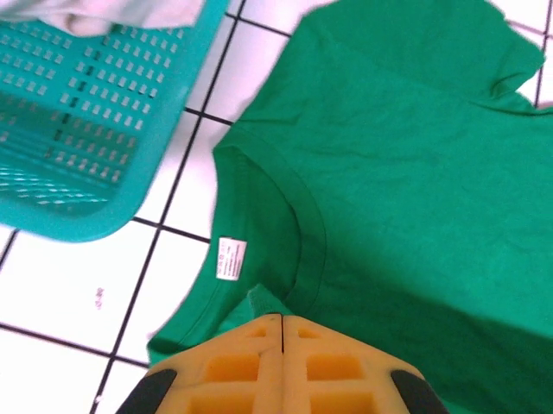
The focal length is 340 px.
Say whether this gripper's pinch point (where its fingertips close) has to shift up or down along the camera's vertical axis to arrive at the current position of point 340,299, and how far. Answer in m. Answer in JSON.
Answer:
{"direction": "down", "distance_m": 0.038}

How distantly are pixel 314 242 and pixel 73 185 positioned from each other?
0.621 feet

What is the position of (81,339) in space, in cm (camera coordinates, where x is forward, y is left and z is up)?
(24.5, 14.0, -9.5)

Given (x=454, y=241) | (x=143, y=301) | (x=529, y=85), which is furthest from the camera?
(x=529, y=85)

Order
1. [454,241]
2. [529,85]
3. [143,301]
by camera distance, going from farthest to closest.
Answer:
[529,85]
[454,241]
[143,301]

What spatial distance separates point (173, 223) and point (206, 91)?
0.12 metres

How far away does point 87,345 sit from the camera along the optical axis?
245 mm

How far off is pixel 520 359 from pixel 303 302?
0.614 ft

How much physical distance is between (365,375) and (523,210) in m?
0.32

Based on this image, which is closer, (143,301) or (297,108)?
(143,301)

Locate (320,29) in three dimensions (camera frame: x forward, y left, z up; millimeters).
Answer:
(311, -42, 165)

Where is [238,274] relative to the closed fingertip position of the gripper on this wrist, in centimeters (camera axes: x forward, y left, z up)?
(17.0, 2.9, -1.6)

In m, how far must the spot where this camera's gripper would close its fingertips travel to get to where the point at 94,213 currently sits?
0.12

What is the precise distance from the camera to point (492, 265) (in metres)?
0.29

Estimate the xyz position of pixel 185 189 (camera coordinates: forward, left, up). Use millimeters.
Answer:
(274, 72, 16)

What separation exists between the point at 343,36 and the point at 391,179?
0.460 feet

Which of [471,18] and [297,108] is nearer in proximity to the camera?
[297,108]

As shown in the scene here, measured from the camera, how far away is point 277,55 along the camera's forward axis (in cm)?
30.6

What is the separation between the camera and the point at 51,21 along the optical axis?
246 millimetres

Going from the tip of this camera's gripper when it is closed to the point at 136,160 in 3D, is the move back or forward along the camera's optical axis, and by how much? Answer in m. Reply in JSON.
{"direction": "forward", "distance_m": 0.074}

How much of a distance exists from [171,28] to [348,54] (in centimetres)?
15.8

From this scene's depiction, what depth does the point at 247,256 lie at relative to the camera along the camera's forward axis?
0.27 metres

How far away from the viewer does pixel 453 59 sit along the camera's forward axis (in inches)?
12.68

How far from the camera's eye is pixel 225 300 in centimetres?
25.8

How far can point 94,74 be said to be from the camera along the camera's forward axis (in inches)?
10.92

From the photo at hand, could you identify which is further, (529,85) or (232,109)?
(529,85)

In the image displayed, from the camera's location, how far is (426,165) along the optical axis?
302 mm
